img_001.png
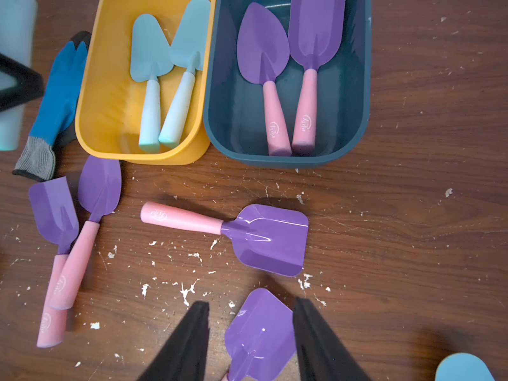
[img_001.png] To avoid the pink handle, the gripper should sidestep right.
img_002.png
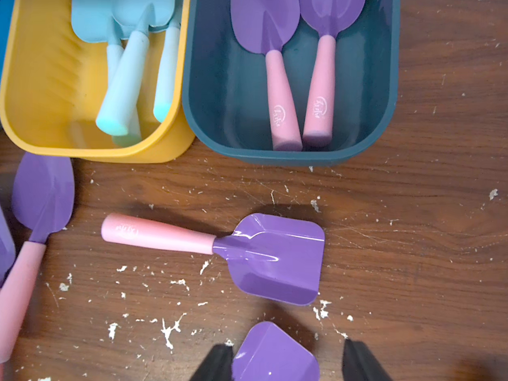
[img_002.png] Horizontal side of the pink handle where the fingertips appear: right
